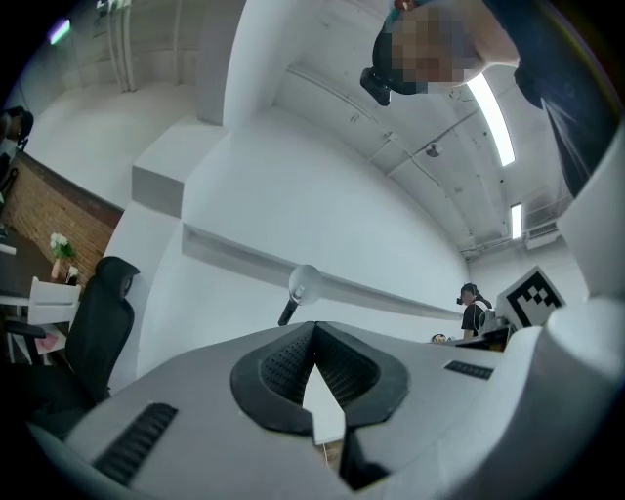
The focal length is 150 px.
Of the surface at x=362, y=323 and the surface at x=444, y=223, which one is farther from the camera?
The surface at x=444, y=223.
Range to the surface at x=351, y=270? (Unit: cm)
108.2 centimeters.
Camera distance of the surface at x=203, y=145? (Unit: cm)
64.0 centimeters.
I'm trying to figure out if the surface at x=253, y=175 or the surface at x=436, y=260 is closer to the camera. Which?
The surface at x=253, y=175.
Looking at this photo, what's the depth of the surface at x=418, y=195? (Unit: cm)
194.4 centimeters.
